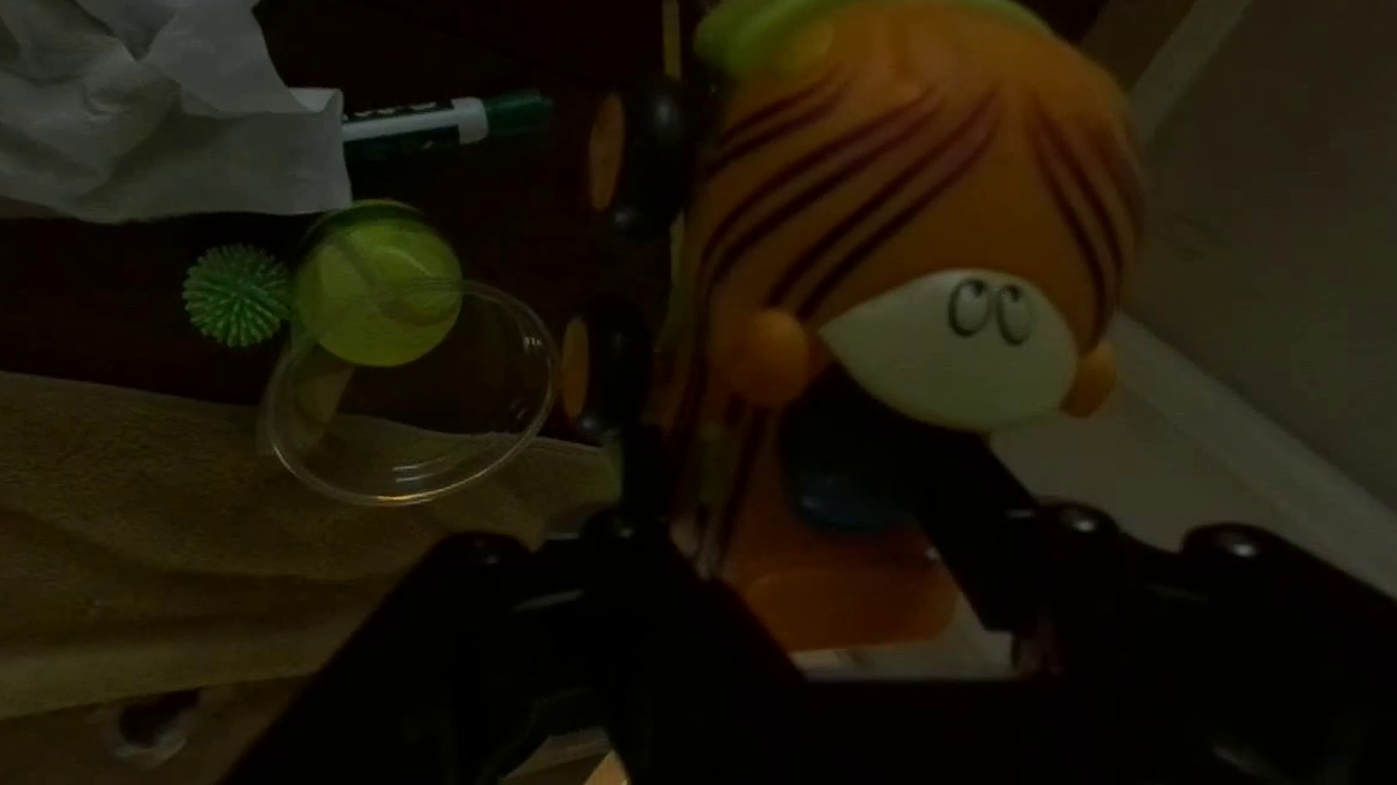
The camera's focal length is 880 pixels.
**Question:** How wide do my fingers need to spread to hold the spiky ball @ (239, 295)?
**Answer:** 0.038 m.

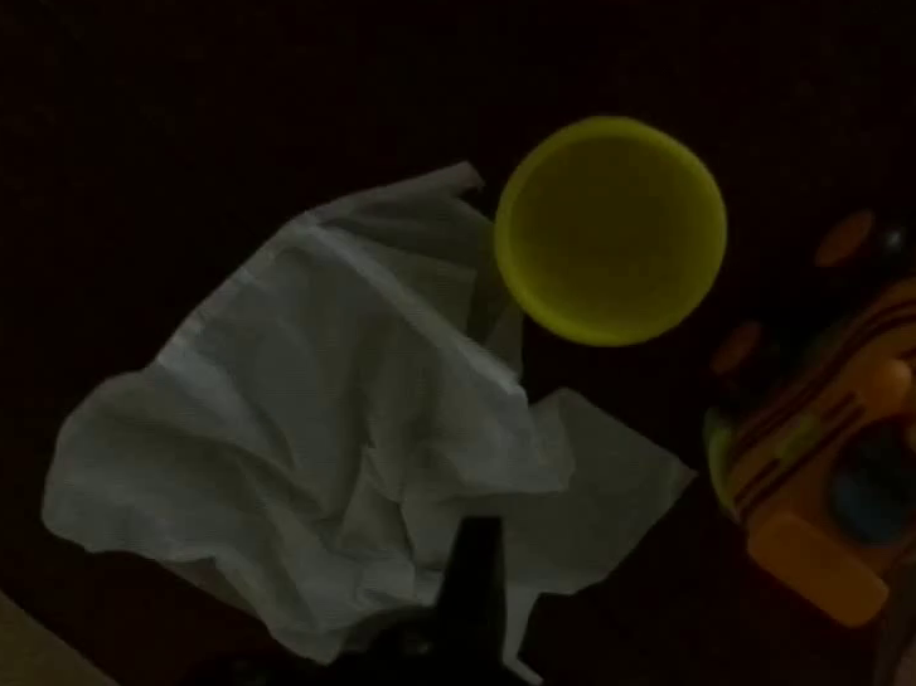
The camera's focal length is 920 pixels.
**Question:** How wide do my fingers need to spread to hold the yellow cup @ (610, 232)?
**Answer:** 0.059 m.

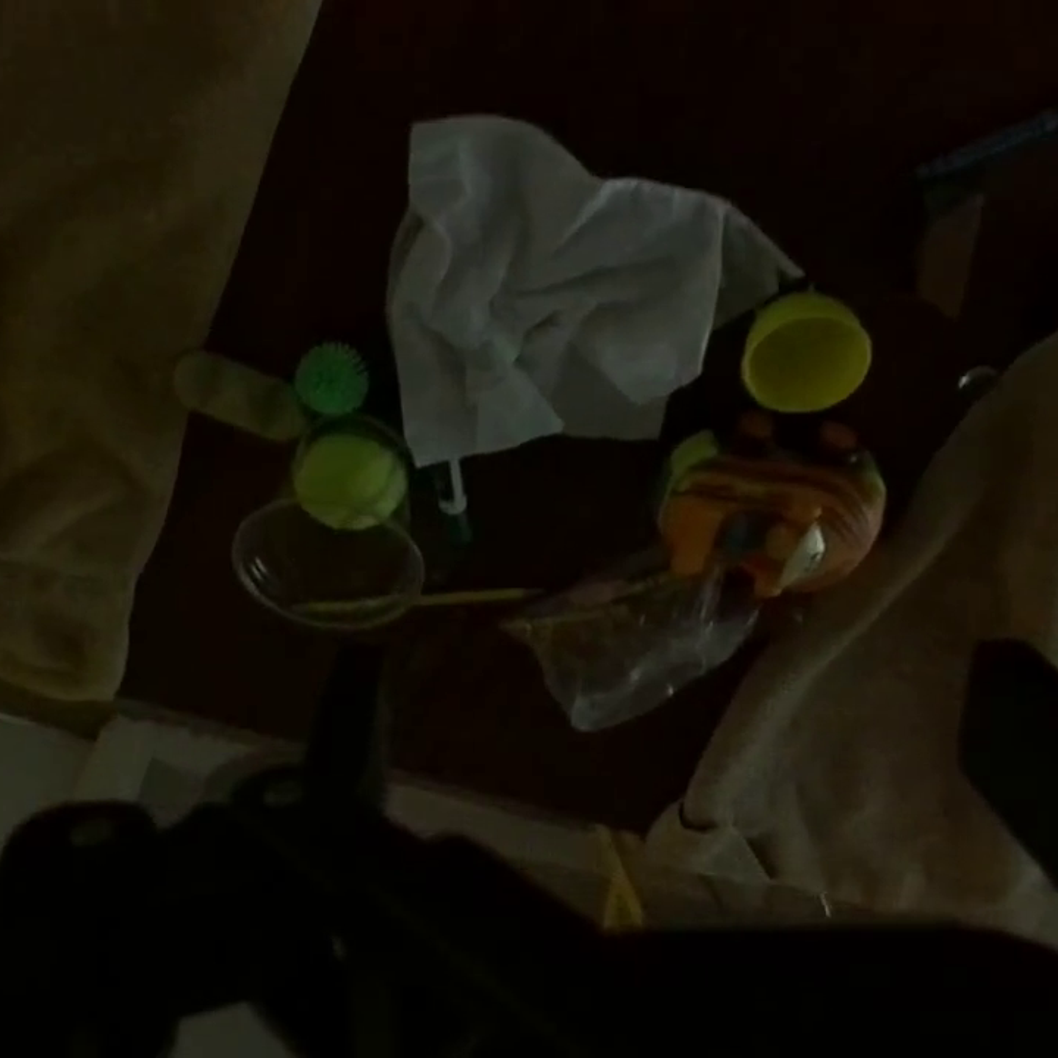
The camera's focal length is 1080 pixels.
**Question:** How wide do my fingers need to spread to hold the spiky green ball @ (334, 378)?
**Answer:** 0.039 m.

